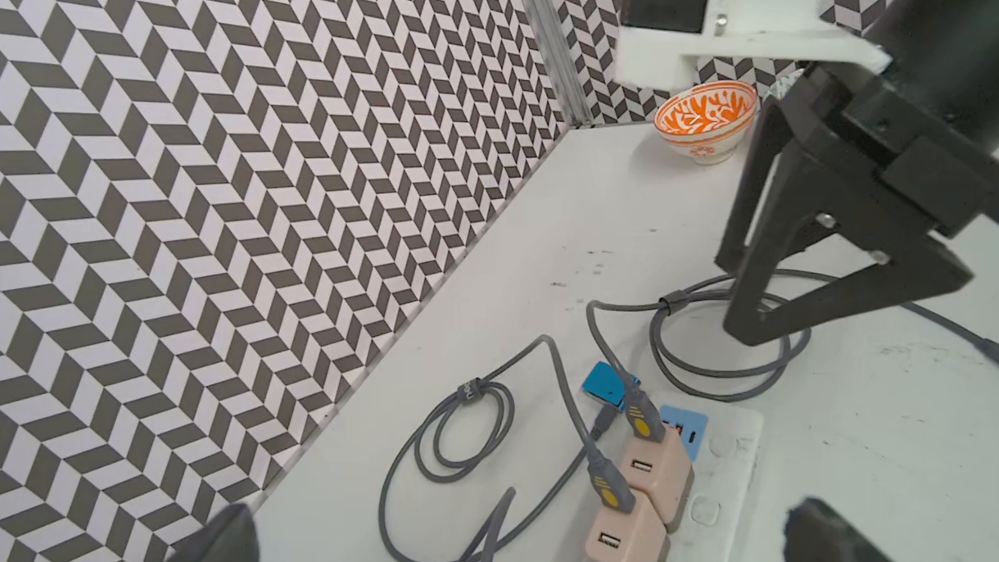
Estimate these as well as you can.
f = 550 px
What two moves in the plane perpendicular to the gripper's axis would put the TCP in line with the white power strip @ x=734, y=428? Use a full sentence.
To center the white power strip @ x=734, y=428 on the tool axis, the gripper moves 0.160 m right and 0.205 m down.
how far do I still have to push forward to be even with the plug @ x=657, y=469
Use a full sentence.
For the fingertips to be even with the plug @ x=657, y=469, the arm must advance 0.159 m.
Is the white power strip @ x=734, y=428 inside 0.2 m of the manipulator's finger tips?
no
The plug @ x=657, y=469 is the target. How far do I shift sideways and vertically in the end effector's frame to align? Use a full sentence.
To line the gripper up with the plug @ x=657, y=469 in its own frame, it should move 0.093 m right and 0.185 m down.
